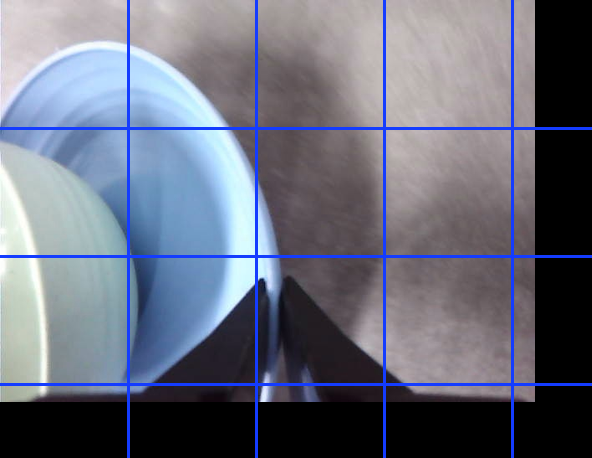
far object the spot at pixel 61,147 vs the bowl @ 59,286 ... The spot at pixel 61,147
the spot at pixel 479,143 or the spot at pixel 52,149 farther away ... The spot at pixel 52,149
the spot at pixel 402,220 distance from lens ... 13.9 cm
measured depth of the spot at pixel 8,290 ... 13.4 cm
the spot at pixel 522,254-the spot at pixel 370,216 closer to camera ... The spot at pixel 522,254
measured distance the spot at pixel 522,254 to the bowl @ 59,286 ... 14.0 cm
